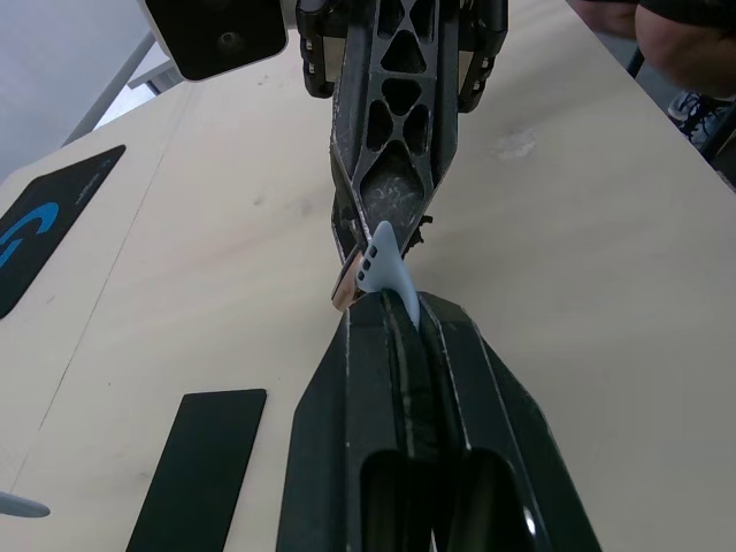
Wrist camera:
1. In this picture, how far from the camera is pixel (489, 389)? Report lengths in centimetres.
6.3 centimetres
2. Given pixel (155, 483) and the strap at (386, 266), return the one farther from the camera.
pixel (155, 483)
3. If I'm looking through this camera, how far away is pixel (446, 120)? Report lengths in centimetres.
10.9 centimetres
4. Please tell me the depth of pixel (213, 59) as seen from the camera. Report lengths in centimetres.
14.4 centimetres
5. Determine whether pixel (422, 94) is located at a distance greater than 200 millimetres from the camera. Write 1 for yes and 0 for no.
0
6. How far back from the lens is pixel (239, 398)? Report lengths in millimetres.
217 millimetres
